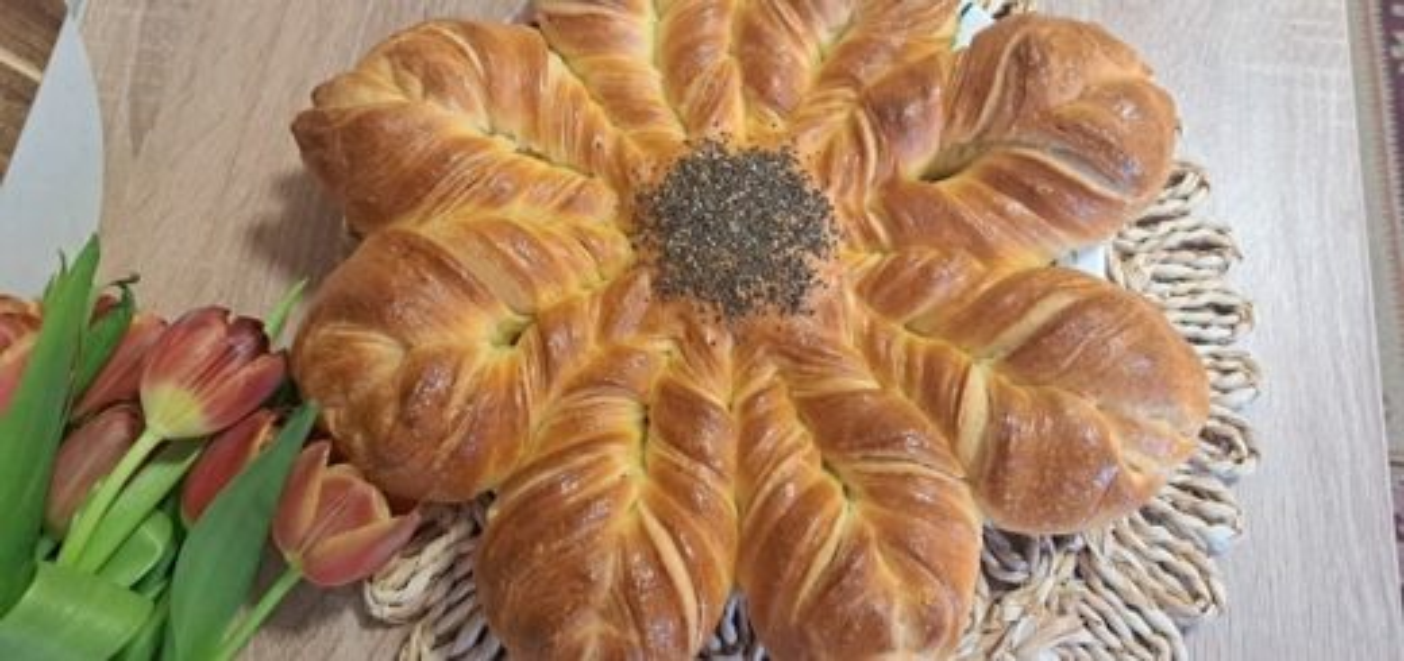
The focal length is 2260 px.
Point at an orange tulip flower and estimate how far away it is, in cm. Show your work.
Pixel: (336, 522)
Opposite edges: (290, 476), (382, 565)
Span in pixels = √((382 − 290)² + (565 − 476)²) = 128 px
Actual span ≈ 5.0 cm
Distance from the camera = focal length × actual span ÷ span in pixels = 2260 × 5.0 ÷ 128 = 88.3 cm
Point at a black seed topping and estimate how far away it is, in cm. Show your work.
Pixel: (735, 230)
Opposite edges: (641, 214), (832, 249)
Span in pixels = √((832 − 641)² + (249 − 214)²) = 194 px
Actual span ≈ 7.9 cm
Distance from the camera = focal length × actual span ÷ span in pixels = 2260 × 7.9 ÷ 194 = 92.0 cm
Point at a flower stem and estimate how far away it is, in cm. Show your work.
Pixel: (103, 497)
Opposite edges: (58, 562), (152, 433)
Span in pixels = √((152 − 58)² + (562 − 433)²) = 160 px
Actual span ≈ 6.3 cm
Distance from the camera = focal length × actual span ÷ span in pixels = 2260 × 6.3 ÷ 160 = 89.0 cm
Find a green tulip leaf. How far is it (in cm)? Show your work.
Pixel: (139, 503)
Opposite edges: (79, 567), (190, 441)
Span in pixels = √((190 − 79)² + (567 − 441)²) = 168 px
Actual span ≈ 6.7 cm
Distance from the camera = focal length × actual span ÷ span in pixels = 2260 × 6.7 ÷ 168 = 90.1 cm
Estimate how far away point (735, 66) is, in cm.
96.4
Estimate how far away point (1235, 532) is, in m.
0.93
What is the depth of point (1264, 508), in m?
0.96
